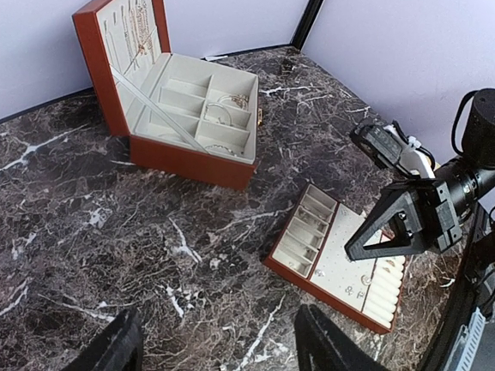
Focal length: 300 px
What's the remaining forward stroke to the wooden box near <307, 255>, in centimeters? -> About 22.2 cm.
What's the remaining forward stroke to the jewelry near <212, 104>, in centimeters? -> About 43.2 cm.
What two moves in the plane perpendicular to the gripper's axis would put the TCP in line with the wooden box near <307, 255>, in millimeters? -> Right by 120 mm, then down by 167 mm.
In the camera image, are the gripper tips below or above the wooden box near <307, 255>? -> Below.
